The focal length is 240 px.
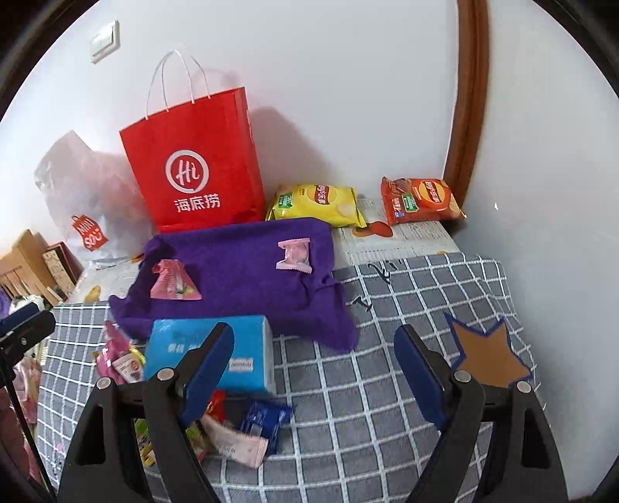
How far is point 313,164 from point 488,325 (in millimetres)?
462

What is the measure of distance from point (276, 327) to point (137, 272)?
0.339 meters

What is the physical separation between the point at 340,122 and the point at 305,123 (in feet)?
0.235

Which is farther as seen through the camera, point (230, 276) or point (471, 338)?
point (230, 276)

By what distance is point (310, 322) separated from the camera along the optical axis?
11.20 inches

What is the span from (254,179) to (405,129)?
1.146 feet

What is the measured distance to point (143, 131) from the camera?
273mm

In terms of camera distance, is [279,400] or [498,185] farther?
[498,185]

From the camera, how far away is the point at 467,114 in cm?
38.2

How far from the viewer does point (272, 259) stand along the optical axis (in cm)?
39.4

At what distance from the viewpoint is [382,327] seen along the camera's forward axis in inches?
11.82

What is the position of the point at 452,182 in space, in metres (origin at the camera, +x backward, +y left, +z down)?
(-0.515, -0.354, -0.207)

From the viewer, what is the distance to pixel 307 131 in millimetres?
440

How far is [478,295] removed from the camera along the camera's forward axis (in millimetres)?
331

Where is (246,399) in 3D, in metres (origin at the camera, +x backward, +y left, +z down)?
(-0.242, 0.081, 0.162)

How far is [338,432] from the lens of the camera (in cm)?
21.5

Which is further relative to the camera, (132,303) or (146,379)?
(132,303)

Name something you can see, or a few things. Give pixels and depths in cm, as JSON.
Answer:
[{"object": "grey checked cloth", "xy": [368, 387], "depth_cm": 25.0}, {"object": "purple towel", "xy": [240, 271], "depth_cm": 38.3}]
